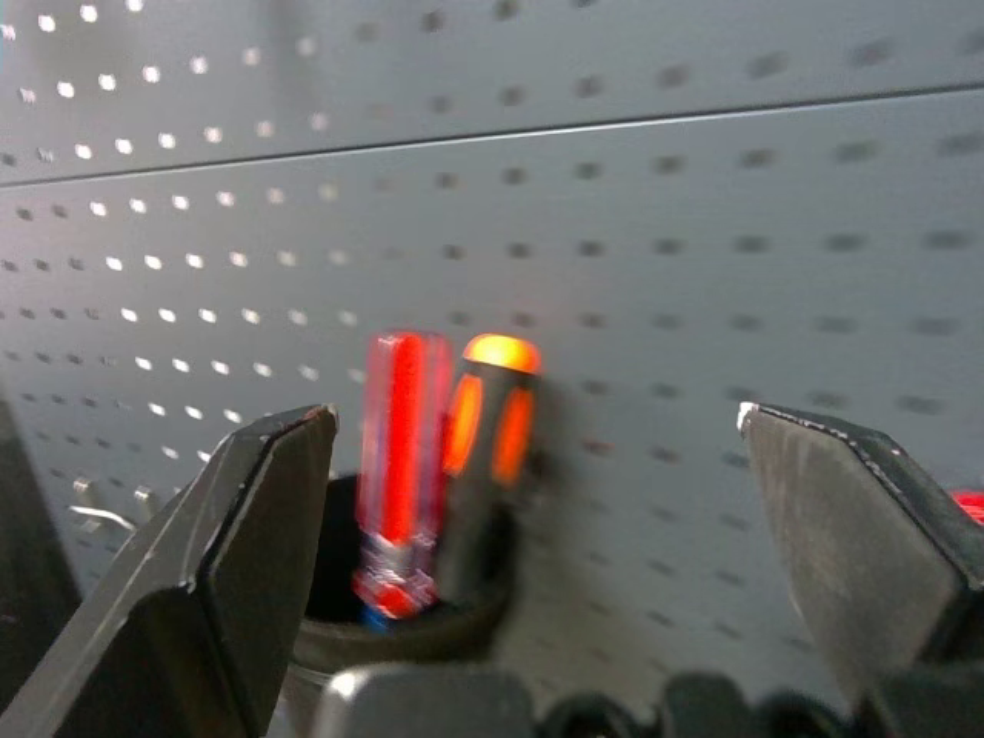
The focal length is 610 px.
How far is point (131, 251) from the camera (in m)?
0.281
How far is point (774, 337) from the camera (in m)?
0.184
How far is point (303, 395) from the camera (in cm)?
26.9
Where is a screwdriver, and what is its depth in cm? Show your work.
Location: (489, 418)
Edge pixels: (464, 602), (502, 335)
Size in pixels = √((502 − 464)² + (602 − 335)²) = 270 px
Actual size ≈ 8.6 cm
Depth = focal length × actual size / size in pixels = 610 × 8.6 / 270 = 19.4 cm
